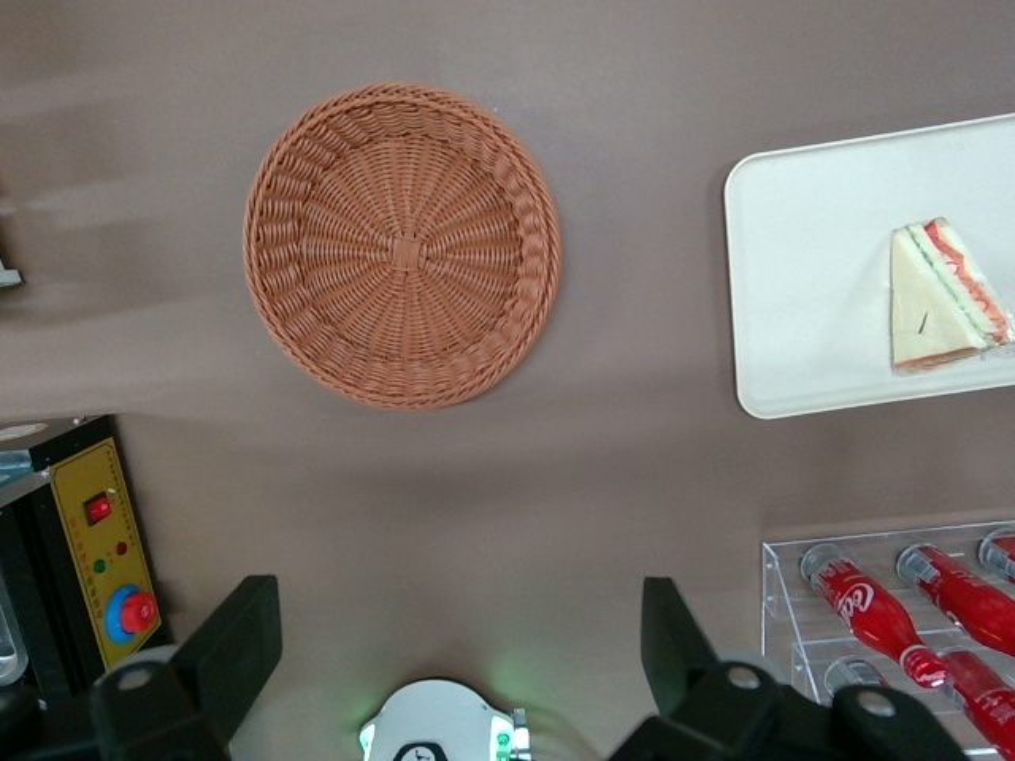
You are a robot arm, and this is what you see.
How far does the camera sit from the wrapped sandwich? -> ~55.0 centimetres
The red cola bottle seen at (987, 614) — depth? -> ~56.7 centimetres
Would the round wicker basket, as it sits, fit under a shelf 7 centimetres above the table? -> yes
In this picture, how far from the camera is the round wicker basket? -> ~60.0 centimetres
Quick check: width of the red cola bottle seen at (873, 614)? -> ~5.2 centimetres
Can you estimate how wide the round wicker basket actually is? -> ~28.9 centimetres
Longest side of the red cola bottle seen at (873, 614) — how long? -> ~17.5 centimetres
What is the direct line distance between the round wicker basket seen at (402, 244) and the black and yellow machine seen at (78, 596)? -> ~46.2 centimetres
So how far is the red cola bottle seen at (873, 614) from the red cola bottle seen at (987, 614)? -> ~10.4 centimetres
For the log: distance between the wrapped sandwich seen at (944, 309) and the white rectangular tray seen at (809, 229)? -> ~13.9 centimetres
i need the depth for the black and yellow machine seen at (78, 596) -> ~59.0 centimetres
